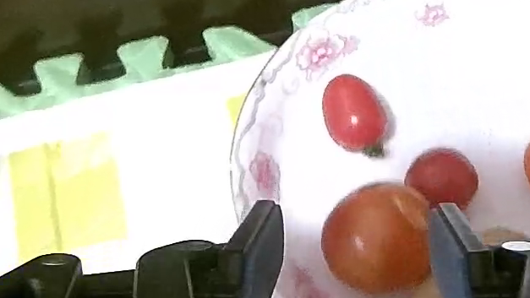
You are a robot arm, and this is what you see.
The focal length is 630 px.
### If the red tomato at column 373, row 239 were pushed to the right in the image, would it end up nearer the photo's centre?
no

### Is there more horizontal room between the red fruit at column 354, row 113 and the right edge of the photo than between it and the left edge?
no

